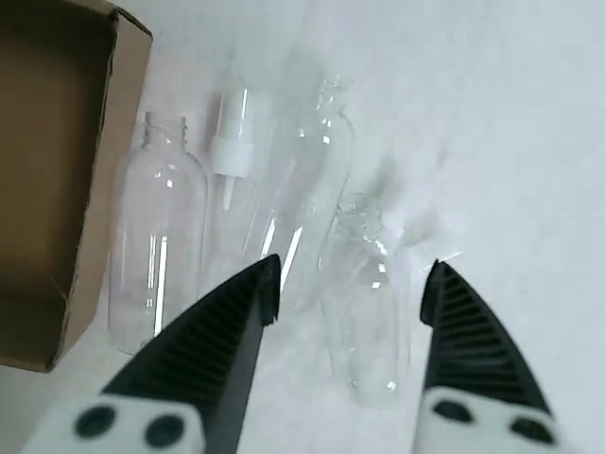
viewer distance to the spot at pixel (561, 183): 0.218 m.
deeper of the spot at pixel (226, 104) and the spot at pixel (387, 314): The spot at pixel (387, 314).
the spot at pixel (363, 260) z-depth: 0.227 m.
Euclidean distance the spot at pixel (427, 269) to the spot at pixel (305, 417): 0.114 m.
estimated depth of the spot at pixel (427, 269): 0.230 m.
